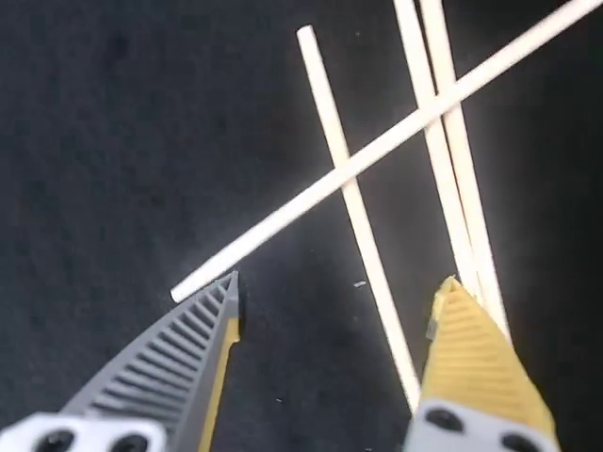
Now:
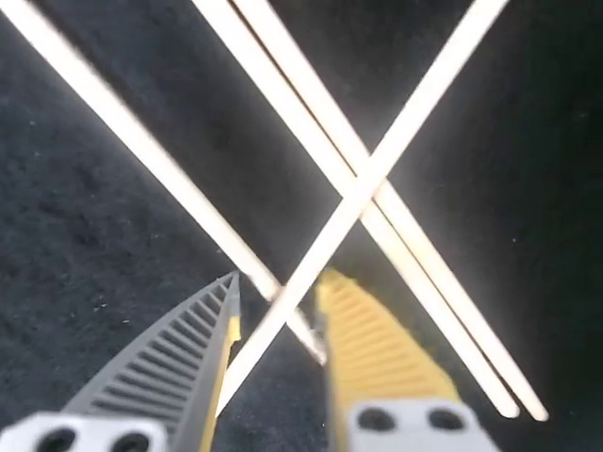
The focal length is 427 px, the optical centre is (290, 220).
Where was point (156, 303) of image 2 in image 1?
[281, 303]
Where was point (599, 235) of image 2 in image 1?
out of view
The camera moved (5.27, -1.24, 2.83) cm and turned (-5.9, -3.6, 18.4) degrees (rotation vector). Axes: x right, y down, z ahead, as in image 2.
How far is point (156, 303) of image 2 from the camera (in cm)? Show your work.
Match in image 1: (281, 303)
Lens distortion: small
Without the rotation = (281, 303) rotated by (5.9, 3.6, -18.4) degrees = (327, 253)
Parallax in x = 327 − 156 = 171 px
Pixels from centre = 327 − 290 = 37 px
Depth = (focal length × move right − pixels from centre × move ahead) / parallax = (427 × 5.27 − 37 × 2.83) / 171 = (2250.29 − 104.71) / 171 = 2145.58 / 171 = 12.5 cm
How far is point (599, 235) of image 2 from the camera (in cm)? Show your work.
Match in image 1: out of view, so can't triangulate
Depth by eye ≈ 11.5 cm
